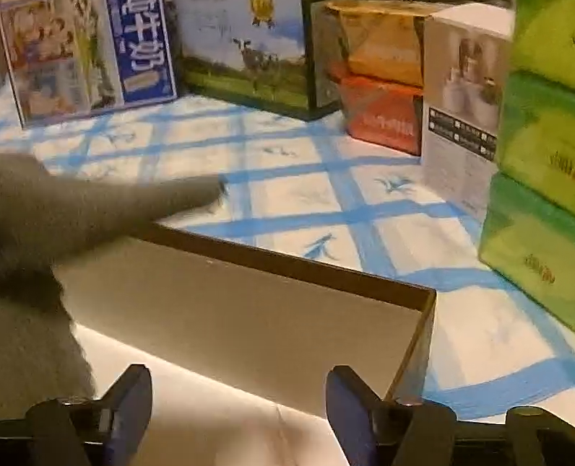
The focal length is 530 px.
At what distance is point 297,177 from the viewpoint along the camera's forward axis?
59.3 centimetres

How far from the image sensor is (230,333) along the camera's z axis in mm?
307

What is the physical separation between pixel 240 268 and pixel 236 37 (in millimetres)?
577

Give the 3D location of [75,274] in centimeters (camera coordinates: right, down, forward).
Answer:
(-14.7, 2.9, 35.6)

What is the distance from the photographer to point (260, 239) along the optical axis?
0.491m

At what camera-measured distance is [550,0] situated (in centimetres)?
31.2

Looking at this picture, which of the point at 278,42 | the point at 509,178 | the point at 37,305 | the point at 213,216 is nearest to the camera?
the point at 37,305

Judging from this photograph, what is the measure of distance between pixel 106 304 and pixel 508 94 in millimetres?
328

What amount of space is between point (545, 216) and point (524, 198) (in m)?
0.024

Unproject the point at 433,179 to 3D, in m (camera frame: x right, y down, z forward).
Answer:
(0.149, -0.054, 0.539)

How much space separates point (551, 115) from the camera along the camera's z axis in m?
0.340

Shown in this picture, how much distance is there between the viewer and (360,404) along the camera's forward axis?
0.109m

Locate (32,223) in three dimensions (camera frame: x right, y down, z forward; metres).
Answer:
(-0.093, -0.004, 0.183)

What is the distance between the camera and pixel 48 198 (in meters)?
0.188

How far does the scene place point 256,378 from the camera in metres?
0.319

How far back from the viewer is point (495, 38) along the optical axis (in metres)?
0.402

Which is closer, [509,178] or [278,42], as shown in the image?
[509,178]

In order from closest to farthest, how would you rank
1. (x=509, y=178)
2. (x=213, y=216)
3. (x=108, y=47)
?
1. (x=509, y=178)
2. (x=213, y=216)
3. (x=108, y=47)

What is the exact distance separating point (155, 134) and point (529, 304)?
21.81 inches

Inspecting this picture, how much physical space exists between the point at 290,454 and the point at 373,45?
46.7 centimetres

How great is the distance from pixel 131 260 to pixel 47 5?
64.3 cm

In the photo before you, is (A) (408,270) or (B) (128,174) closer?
(A) (408,270)

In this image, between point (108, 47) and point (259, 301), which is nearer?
point (259, 301)
